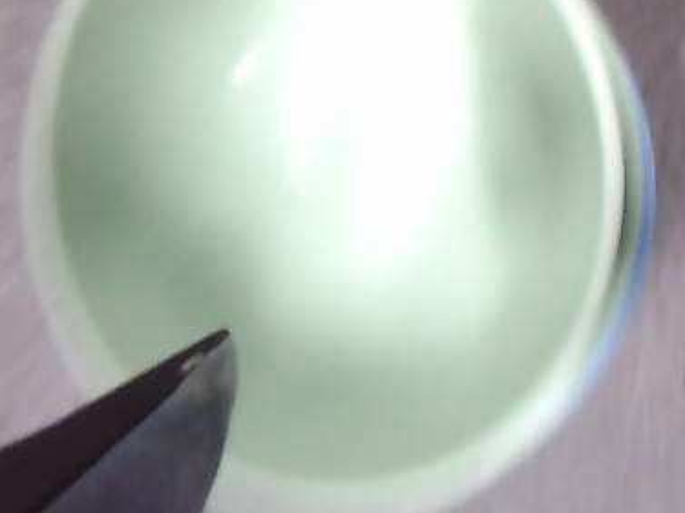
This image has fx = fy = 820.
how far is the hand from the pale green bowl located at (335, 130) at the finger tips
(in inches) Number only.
4.5
